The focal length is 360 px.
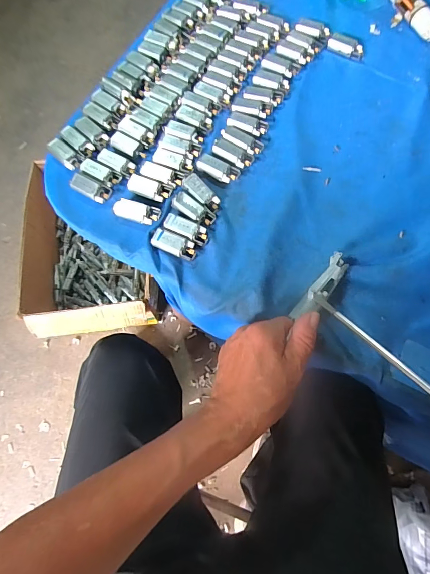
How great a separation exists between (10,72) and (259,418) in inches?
62.53

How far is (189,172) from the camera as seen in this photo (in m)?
0.388

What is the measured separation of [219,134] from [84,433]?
385 mm

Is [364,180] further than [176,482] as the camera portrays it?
Yes

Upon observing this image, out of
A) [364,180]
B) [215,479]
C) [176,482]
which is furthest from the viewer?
[215,479]

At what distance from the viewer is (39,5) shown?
141.8 cm

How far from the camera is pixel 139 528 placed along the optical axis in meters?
0.249

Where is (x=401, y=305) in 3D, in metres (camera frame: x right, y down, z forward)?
(0.180, 0.018, 0.343)

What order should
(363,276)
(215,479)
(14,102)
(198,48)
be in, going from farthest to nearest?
(14,102), (215,479), (198,48), (363,276)

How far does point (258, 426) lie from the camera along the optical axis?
0.277 m

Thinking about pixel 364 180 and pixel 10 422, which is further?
pixel 10 422

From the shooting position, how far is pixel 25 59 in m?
1.327

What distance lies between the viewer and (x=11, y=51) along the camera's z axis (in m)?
1.377

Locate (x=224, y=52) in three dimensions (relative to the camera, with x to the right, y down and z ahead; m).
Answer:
(0.012, -0.294, 0.447)

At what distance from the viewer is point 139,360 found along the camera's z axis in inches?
18.40

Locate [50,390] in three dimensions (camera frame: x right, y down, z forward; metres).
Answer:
(-0.441, 0.276, 0.955)

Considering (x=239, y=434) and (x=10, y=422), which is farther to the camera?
(x=10, y=422)

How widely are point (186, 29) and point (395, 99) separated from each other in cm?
28.0

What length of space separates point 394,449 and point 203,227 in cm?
62.1

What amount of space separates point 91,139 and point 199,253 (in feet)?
0.612

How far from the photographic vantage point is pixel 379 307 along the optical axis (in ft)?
1.117

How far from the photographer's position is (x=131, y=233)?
368mm

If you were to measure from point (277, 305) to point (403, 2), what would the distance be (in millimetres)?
453
